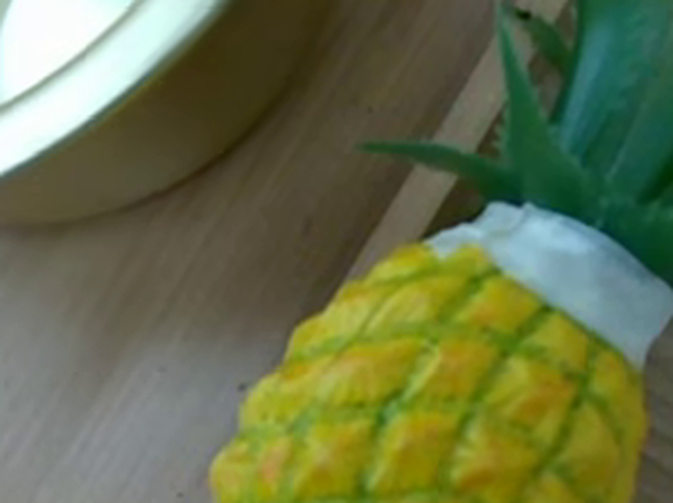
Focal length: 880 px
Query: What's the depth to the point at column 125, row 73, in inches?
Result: 5 inches
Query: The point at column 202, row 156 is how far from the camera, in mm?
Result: 187 millimeters
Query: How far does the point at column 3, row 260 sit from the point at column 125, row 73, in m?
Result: 0.10 meters
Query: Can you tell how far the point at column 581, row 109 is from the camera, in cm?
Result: 12 centimeters
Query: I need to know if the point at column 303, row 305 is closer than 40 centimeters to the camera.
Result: yep
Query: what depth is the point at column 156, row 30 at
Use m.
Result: 0.12 meters
